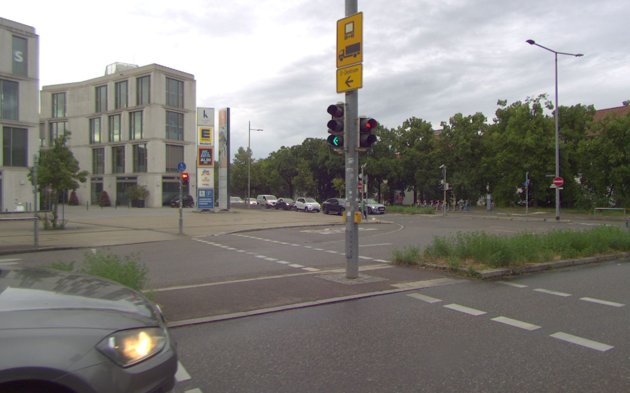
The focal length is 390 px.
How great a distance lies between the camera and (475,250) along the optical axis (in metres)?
8.65

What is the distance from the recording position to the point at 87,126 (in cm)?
5114

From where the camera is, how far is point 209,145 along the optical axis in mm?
36807

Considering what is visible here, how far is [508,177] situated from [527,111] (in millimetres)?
7983

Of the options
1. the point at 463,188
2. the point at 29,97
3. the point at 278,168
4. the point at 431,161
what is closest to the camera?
the point at 29,97

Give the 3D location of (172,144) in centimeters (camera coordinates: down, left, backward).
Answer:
(-627, 1776, -4758)

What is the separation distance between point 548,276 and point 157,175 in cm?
4440

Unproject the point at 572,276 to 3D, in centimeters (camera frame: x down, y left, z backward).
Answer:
(148, -495, -788)

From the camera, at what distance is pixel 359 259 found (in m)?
9.93

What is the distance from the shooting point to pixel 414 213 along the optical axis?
34062 millimetres

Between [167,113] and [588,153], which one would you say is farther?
[167,113]

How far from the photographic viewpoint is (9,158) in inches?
1303

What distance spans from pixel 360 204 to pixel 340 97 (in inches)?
1003

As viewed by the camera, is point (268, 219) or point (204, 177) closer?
point (268, 219)

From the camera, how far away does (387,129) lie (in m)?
59.4

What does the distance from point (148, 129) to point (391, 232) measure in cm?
3731

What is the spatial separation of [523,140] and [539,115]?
4.02 meters

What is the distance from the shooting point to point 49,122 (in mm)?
53682

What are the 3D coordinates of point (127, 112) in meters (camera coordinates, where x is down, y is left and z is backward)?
(-10.02, 23.45, -47.11)

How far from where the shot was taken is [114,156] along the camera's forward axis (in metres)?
48.7

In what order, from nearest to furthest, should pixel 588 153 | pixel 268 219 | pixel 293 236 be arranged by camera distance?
pixel 293 236 < pixel 268 219 < pixel 588 153

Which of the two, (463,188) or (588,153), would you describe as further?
(463,188)

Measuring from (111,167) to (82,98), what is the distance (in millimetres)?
10684
